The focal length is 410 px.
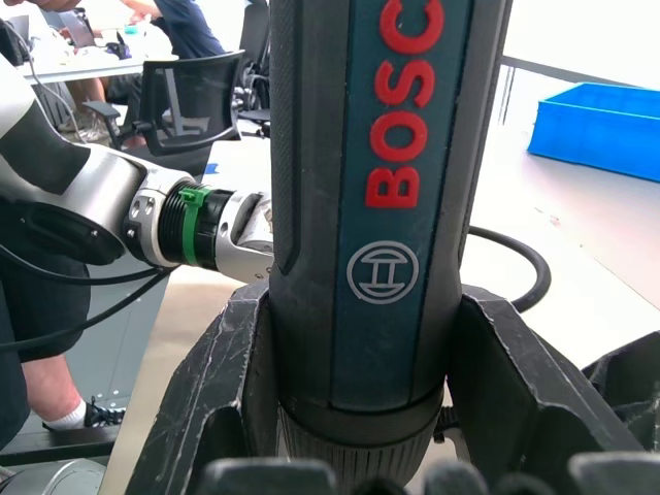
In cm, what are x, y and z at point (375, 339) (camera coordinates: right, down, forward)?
(0.8, 1.7, 7.0)

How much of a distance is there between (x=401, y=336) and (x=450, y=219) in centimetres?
2.2

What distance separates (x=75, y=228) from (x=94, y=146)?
2.35 inches

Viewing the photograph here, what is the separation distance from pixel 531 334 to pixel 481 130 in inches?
1.35

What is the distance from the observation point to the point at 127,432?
8.83 inches

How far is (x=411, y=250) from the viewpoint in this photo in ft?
0.208

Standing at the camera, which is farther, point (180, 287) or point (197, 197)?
point (180, 287)

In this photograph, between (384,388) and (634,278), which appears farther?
(634,278)

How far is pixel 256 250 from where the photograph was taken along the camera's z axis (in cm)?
24.4

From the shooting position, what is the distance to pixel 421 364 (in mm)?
75

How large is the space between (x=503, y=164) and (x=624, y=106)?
0.250 m

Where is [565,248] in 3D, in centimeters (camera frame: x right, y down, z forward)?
(22.1, 0.5, 37.7)

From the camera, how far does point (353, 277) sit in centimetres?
6.5

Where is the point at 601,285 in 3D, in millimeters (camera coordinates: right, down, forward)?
(222, 34, 327)

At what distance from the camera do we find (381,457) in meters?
0.082

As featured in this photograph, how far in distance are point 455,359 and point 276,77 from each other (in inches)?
2.48

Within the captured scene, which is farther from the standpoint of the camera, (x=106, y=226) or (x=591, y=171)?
(x=591, y=171)

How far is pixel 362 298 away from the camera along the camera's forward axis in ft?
0.217

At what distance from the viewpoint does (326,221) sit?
6.3cm

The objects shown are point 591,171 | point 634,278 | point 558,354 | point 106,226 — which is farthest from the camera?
point 591,171

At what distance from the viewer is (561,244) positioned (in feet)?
1.257

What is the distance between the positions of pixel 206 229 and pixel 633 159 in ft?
1.796

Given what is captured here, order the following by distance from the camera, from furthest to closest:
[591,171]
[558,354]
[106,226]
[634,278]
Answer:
[591,171] > [634,278] > [106,226] > [558,354]
